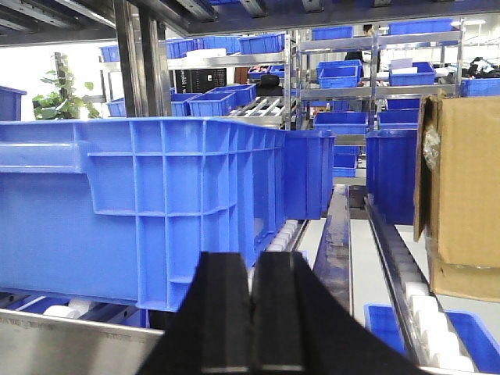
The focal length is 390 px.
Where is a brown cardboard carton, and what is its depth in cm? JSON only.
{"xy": [461, 188], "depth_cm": 37.6}
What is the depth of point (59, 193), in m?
0.36
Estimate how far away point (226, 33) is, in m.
1.05
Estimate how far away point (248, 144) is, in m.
0.44
